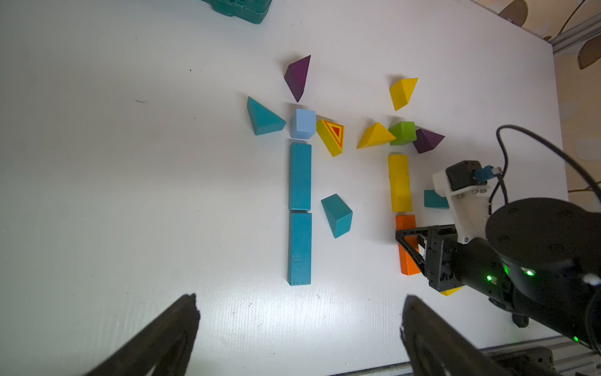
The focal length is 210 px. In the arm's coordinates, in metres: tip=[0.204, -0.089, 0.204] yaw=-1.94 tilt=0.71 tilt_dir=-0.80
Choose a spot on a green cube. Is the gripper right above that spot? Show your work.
Green cube: pixel (403, 132)
Going straight down, the gripper lands at: (250, 252)
Error right in the image: about 0.234 m
Error up in the image: about 0.174 m
Image right, in the arm's axes = (cos(yaw), sin(yaw)) = (cos(-1.94), sin(-1.94)) = (-0.361, -0.933)
Image up, in the arm's axes = (-sin(yaw), cos(yaw)) = (0.933, -0.361)
Move = error right * image right + error up * image up = 0.234 * (-0.361, -0.933) + 0.174 * (0.933, -0.361) = (0.078, -0.281) m
Target = tip + move = (0.204, -0.089) + (0.078, -0.281) = (0.282, -0.370) m
Length of the move = sqrt(0.078^2 + (-0.281)^2) = 0.292 m
Lined up (within 0.02 m)? 0.292 >= 0.02, so no
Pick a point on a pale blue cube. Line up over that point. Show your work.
Pale blue cube: pixel (302, 124)
Going straight down, the gripper lands at: (250, 252)
Error right in the image: about 0.061 m
Error up in the image: about 0.162 m
Image right, in the arm's axes = (cos(yaw), sin(yaw)) = (cos(-1.94), sin(-1.94)) = (-0.361, -0.933)
Image up, in the arm's axes = (-sin(yaw), cos(yaw)) = (0.933, -0.361)
Move = error right * image right + error up * image up = 0.061 * (-0.361, -0.933) + 0.162 * (0.933, -0.361) = (0.129, -0.115) m
Target = tip + move = (0.204, -0.089) + (0.129, -0.115) = (0.333, -0.204) m
Length of the move = sqrt(0.129^2 + (-0.115)^2) = 0.173 m
Already lined up (within 0.02 m)? 0.173 >= 0.02, so no
